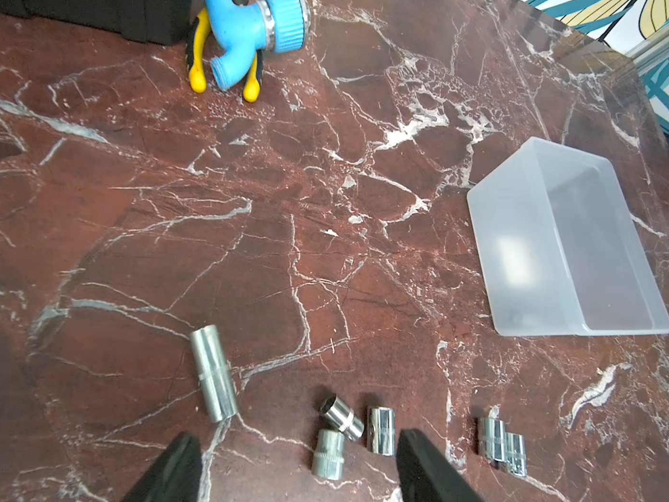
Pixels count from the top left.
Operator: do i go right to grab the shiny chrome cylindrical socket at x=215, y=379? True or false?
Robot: false
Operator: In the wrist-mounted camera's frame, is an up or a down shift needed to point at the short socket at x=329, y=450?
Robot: down
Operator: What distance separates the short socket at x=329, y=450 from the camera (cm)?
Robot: ~18.6 centimeters
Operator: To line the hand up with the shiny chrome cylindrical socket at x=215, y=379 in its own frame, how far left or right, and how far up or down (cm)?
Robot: 4.5 centimeters left, then 4.5 centimeters down
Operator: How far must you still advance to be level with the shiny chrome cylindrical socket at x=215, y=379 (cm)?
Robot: ~6.7 centimeters
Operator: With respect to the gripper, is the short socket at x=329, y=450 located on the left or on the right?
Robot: right
